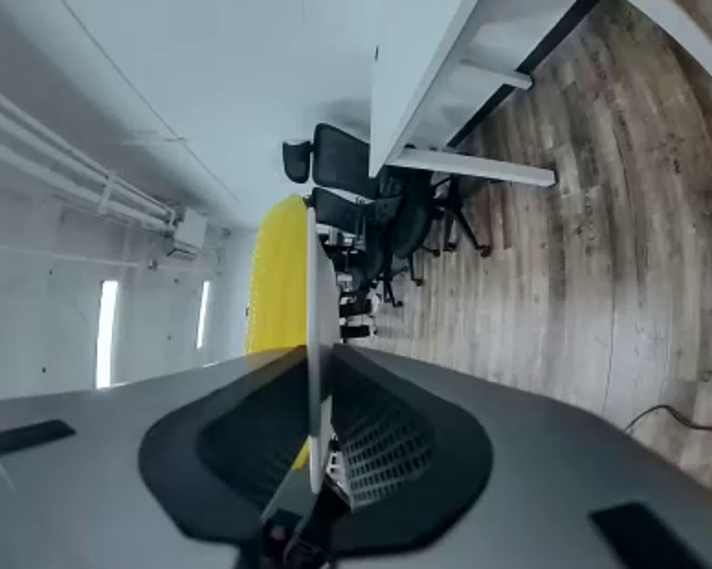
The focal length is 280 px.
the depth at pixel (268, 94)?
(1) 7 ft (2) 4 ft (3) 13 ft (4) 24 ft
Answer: 2
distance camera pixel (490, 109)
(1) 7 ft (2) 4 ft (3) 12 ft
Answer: 2
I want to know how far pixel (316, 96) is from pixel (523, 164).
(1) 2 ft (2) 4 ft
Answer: 2
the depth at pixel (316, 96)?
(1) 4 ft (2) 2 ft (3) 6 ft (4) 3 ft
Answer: 1
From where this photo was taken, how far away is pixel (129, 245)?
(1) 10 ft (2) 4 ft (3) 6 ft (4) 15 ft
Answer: 1
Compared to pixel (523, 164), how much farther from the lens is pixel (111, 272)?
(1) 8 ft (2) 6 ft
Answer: 2
